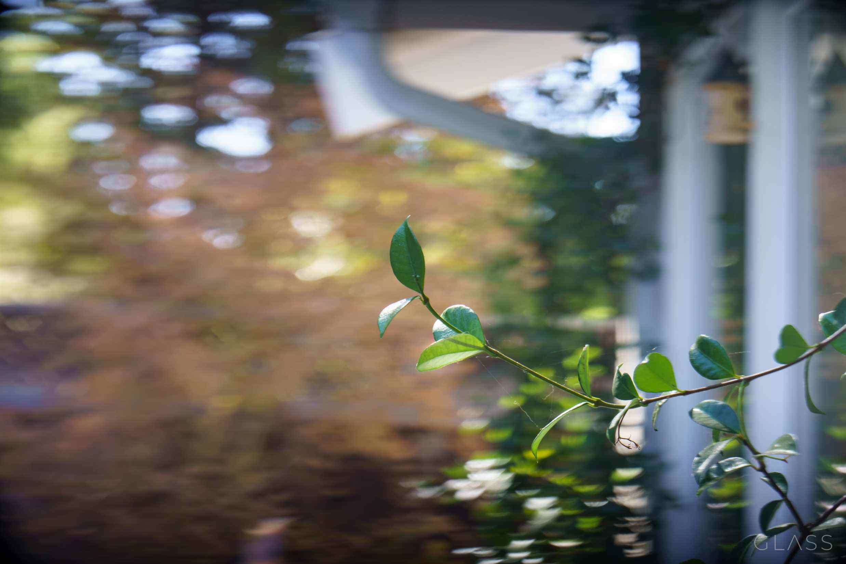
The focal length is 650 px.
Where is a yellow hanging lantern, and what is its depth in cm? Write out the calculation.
Position in the image: (727, 103)
Edges: (727, 52), (728, 144)
Size in the image = √((728 − 727)² + (144 − 52)²) = 92 px
True size ≈ 24.0 cm
Distance = focal length × true size / size in the image = 650 × 24.0 / 92 = 169.6 cm
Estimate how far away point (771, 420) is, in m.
1.59
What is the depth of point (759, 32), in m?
1.66
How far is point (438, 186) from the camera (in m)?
2.17
